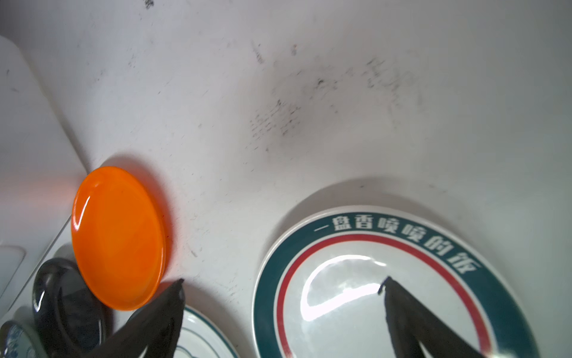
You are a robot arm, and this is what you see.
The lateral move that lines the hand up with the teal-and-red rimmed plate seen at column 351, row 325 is six centimetres to the right.
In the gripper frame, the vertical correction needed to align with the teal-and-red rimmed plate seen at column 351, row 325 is nine centimetres down.
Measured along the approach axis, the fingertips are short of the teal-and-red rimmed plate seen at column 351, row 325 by three centimetres.
